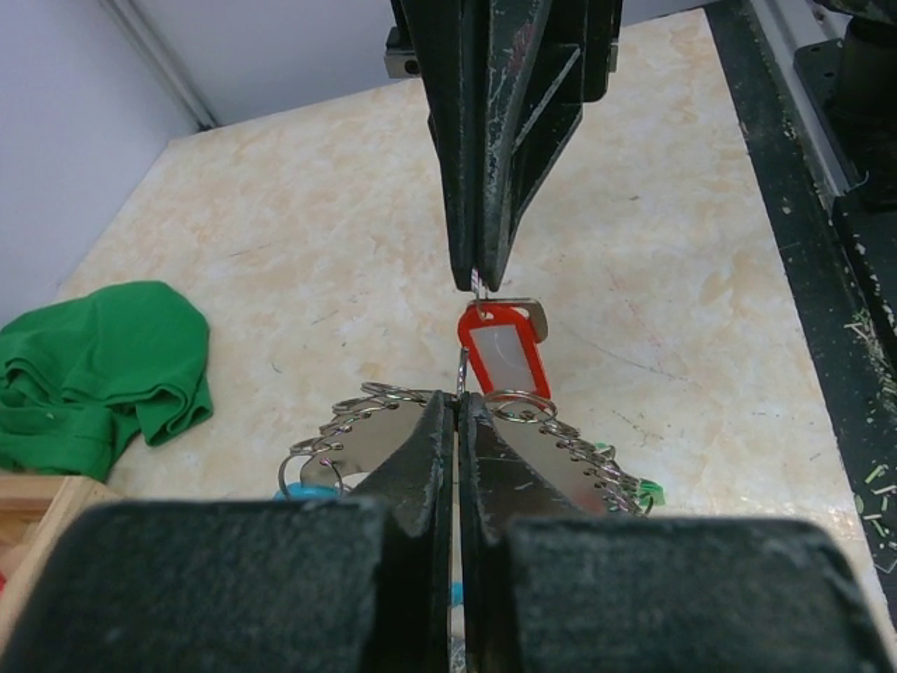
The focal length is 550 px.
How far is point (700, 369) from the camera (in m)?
0.32
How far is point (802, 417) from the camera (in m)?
0.28
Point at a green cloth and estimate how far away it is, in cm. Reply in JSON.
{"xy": [104, 368], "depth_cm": 45.0}
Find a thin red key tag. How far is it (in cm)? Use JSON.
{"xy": [499, 337], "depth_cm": 15.7}
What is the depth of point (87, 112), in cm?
66.0
